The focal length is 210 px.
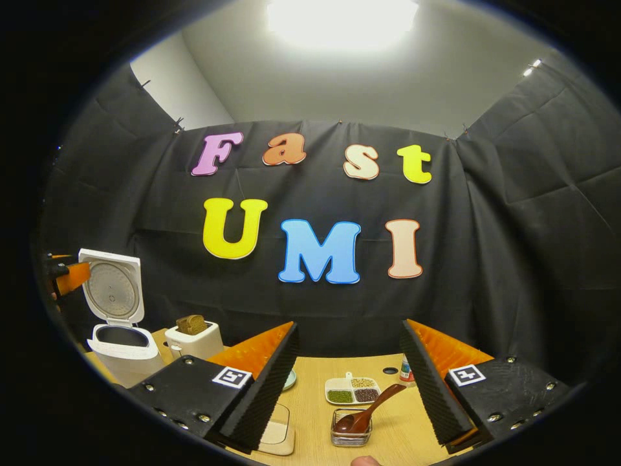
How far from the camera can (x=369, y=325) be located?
818 millimetres

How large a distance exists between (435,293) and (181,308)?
127.8cm

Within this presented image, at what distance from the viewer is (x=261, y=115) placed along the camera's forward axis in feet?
7.87

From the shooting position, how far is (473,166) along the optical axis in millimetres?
900

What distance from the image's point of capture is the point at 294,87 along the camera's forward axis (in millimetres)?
1847

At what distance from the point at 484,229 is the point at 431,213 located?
300 millimetres

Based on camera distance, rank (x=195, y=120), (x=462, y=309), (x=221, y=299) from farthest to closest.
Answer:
(x=195, y=120) > (x=221, y=299) > (x=462, y=309)

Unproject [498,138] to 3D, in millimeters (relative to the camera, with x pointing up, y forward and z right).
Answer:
(618, 675, 994)

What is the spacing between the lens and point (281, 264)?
0.91 meters

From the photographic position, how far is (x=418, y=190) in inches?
38.98

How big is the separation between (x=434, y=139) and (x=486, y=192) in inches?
23.99

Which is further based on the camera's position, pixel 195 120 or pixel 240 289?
pixel 195 120

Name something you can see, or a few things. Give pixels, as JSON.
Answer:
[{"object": "brown wooden spoon", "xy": [363, 417]}, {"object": "small bottle", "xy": [407, 370]}, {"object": "pale coaster", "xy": [276, 432]}]

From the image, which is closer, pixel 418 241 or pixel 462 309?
pixel 462 309

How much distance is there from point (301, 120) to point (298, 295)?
1.13 metres

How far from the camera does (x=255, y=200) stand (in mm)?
983

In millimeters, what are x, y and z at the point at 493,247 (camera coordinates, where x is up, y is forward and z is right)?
(-73, 669, 811)

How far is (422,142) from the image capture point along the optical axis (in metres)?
1.11
